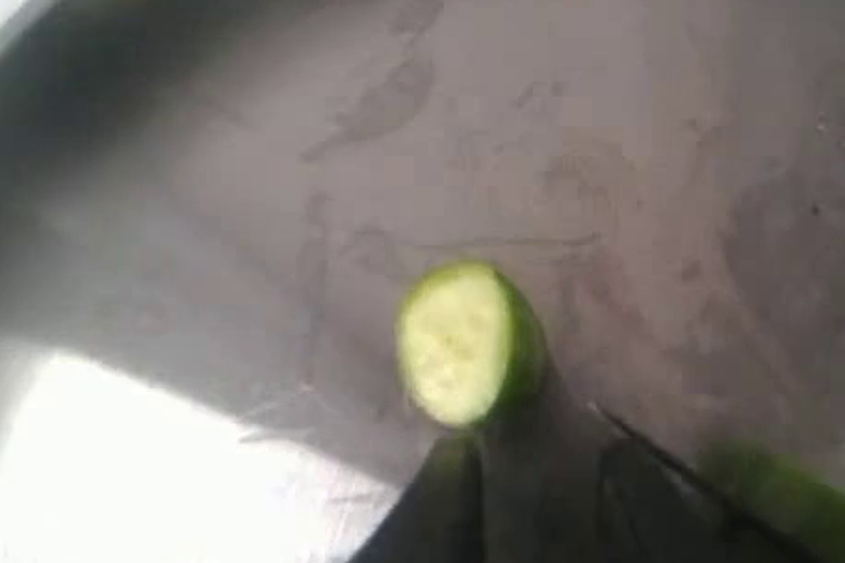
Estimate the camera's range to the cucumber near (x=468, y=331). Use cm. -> 12
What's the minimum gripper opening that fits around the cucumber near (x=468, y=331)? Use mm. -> 20
